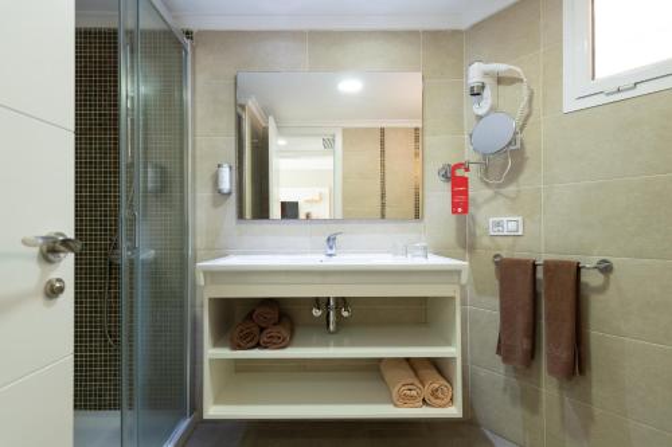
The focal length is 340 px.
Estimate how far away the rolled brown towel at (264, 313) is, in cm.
158.1
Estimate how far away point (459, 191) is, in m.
1.772
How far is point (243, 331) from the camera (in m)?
1.511
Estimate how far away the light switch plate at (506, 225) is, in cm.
170.9
